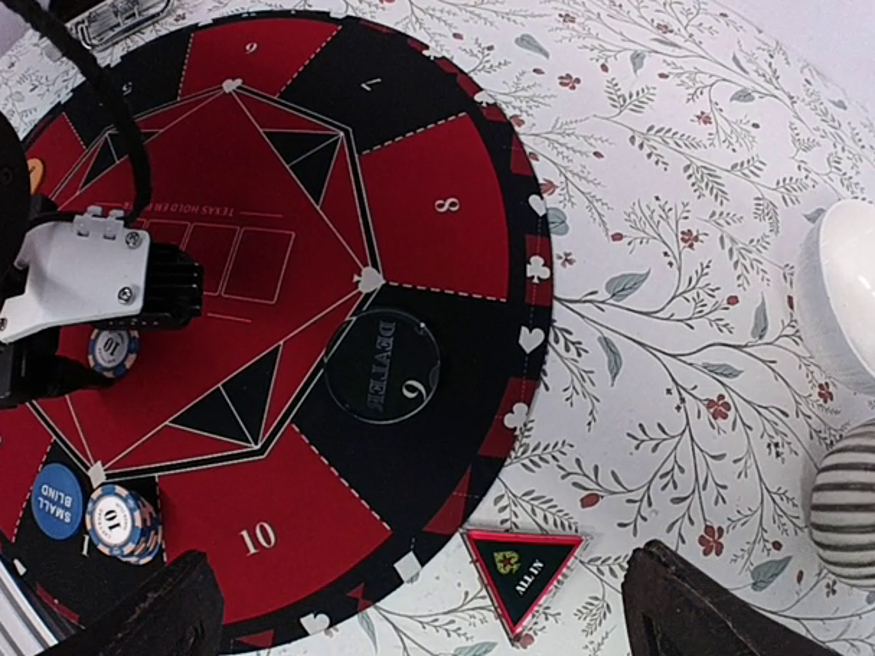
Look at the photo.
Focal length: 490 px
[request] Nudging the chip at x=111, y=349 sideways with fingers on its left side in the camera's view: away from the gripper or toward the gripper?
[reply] Toward the gripper.
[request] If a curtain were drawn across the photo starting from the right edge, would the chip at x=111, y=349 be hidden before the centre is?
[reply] No.
